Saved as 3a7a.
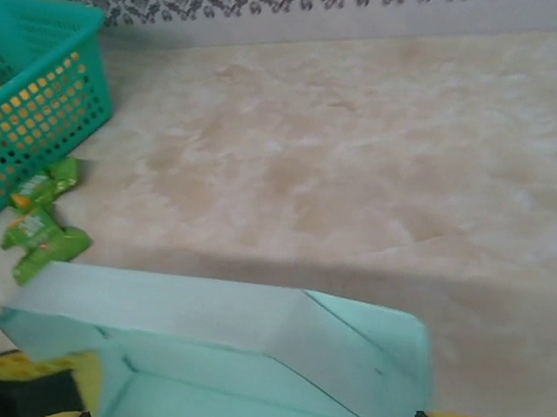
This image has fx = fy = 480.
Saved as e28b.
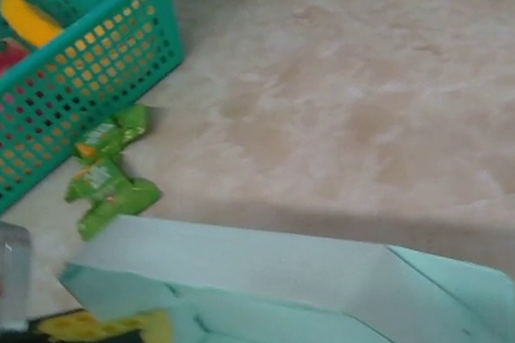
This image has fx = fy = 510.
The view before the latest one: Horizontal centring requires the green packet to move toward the right.
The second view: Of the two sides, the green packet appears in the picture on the left.
